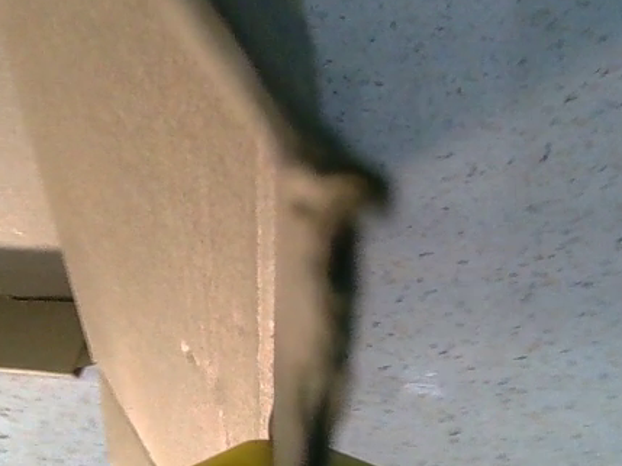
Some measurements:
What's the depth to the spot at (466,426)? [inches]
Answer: ~11.4in
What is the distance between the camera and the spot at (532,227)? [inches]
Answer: ~10.5in
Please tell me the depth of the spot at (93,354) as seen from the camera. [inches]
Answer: ~10.5in
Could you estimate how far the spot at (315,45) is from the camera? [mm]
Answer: ~251mm
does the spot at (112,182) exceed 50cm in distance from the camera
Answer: no
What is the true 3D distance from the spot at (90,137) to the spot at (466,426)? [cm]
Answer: ~22.6cm
